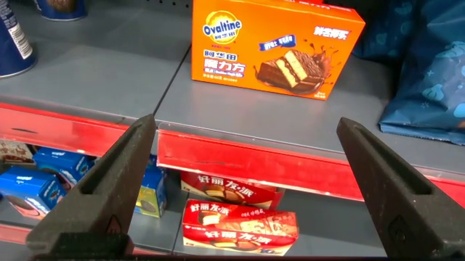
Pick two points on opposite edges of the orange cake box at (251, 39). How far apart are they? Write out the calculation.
Actual size ≈ 17.8 cm
Opposite edges: (192, 30), (349, 55)
Apparent size = √((349 - 192)² + (55 - 30)²) = 159 px
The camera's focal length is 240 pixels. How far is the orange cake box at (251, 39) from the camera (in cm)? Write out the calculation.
Depth = focal length · actual size / apparent size = 240 · 17.8 / 159 = 26.9 cm
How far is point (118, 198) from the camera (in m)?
0.079
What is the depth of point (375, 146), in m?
0.099
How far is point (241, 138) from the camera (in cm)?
25.1
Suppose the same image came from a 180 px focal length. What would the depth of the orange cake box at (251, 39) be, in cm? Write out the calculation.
Depth = focal length · actual size / apparent size = 180 · 17.8 / 159 = 20.2 cm
